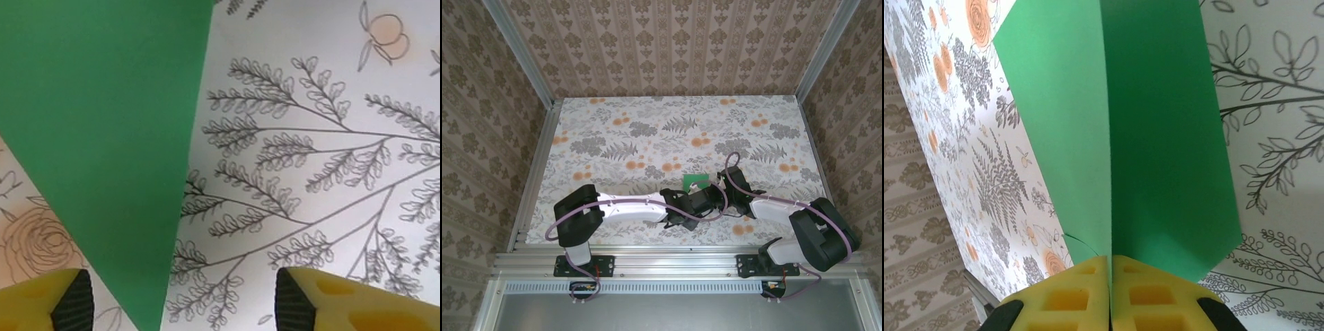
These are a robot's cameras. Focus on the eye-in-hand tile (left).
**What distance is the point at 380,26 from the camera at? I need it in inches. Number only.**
5.0

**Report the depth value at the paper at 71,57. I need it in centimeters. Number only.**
11.3

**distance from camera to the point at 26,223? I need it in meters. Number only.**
0.129

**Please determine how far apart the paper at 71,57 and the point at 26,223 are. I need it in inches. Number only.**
2.1

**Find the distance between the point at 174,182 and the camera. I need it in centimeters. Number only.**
12.6

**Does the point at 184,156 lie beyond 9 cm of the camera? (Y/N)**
Y

